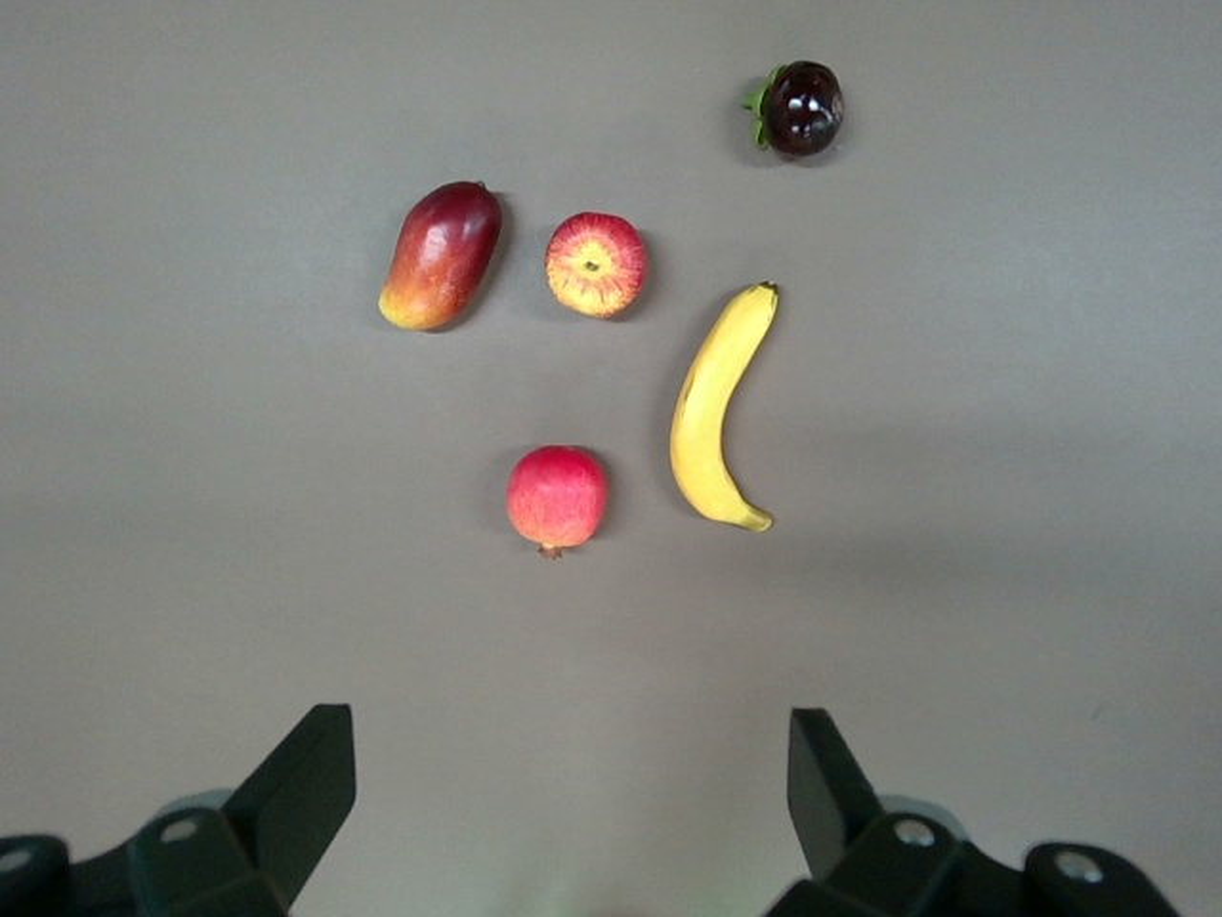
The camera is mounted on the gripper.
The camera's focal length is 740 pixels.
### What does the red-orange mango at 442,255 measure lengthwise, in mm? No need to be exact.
approx. 113 mm

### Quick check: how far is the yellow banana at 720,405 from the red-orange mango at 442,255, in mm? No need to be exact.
approx. 232 mm

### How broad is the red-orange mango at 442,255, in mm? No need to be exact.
approx. 65 mm

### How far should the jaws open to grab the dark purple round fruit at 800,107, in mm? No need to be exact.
approx. 57 mm

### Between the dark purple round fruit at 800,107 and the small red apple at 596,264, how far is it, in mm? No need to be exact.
approx. 174 mm

